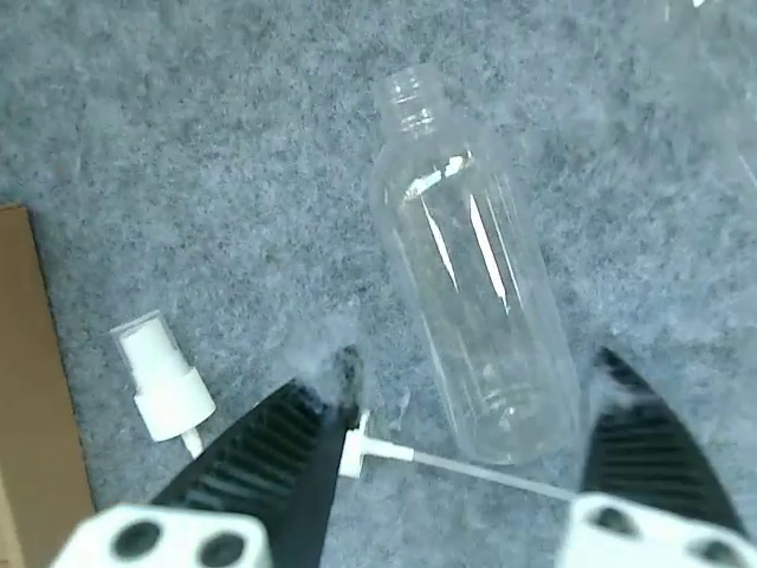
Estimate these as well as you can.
The real-world width of the uncapped bottle is close to 4 centimetres.
Relative to the camera, the long tube sits at a depth of 20 centimetres.
The uncapped bottle is at a depth of 18 centimetres.
